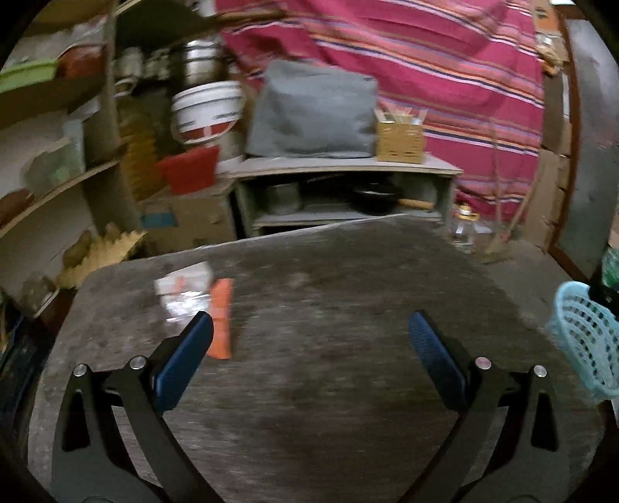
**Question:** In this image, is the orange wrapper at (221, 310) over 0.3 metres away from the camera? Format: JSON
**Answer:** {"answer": false}

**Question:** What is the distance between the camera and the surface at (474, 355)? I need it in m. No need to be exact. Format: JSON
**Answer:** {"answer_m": 0.19}

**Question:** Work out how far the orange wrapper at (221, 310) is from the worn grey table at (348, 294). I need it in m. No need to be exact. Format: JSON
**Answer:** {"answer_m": 0.16}

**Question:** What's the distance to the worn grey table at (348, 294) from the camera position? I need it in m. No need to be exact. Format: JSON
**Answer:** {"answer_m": 0.30}

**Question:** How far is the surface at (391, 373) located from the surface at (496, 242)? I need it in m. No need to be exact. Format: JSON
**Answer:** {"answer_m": 1.37}

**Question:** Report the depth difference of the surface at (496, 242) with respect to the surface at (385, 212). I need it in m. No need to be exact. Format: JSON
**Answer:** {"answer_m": 0.27}

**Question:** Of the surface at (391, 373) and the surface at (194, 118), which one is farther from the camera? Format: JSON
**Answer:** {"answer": "surface at (194, 118)"}

